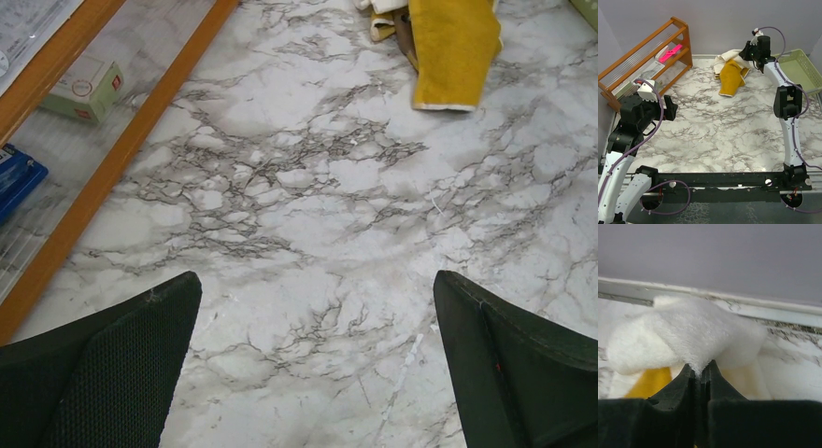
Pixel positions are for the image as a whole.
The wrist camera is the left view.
Question: left/right distance from the fingertips to the mustard-yellow towel at 448,47
In m, please. Round it.
Answer: Estimate: 0.15 m to the right.

Question: Would the gripper still be short of the mustard-yellow towel at 448,47 after advancing 0.3 m in the direction it points?
Answer: yes

